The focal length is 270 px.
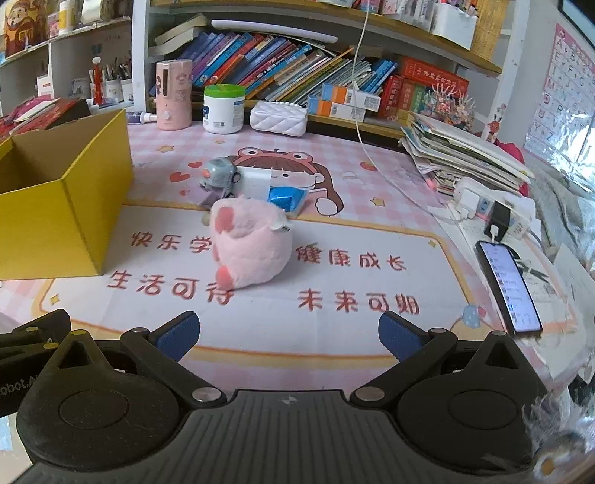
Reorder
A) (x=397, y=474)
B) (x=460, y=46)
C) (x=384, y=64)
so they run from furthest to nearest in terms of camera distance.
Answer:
(x=384, y=64), (x=460, y=46), (x=397, y=474)

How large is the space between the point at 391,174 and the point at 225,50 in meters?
0.52

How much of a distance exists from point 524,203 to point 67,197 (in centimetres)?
71.7

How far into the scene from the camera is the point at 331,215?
1.259 feet

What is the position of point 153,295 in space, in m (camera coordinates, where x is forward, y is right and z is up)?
(0.246, -0.130, -0.047)

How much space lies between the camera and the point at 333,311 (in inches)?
10.45

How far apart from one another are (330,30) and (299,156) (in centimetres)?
41.2

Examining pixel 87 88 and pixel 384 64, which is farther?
pixel 87 88

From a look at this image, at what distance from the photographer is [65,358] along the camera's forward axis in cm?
6.0

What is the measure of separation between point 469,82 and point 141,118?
3.185 ft

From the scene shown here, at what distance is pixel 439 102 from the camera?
578 millimetres

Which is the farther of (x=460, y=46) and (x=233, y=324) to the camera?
(x=460, y=46)

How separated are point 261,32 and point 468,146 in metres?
0.55

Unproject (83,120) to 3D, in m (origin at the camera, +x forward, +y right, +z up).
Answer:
(0.302, -0.306, 0.190)

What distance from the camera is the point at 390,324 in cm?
11.9

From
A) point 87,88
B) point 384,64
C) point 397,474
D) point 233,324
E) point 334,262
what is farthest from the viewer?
point 87,88

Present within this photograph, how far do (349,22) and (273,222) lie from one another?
65.9 cm

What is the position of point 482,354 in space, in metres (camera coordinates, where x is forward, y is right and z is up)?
(0.064, 0.059, -0.032)

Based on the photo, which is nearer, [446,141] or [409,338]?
[409,338]

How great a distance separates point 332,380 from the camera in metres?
0.21

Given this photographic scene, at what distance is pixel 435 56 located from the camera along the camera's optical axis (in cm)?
66.7

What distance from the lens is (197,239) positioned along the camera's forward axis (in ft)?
1.03

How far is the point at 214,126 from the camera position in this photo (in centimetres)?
54.6
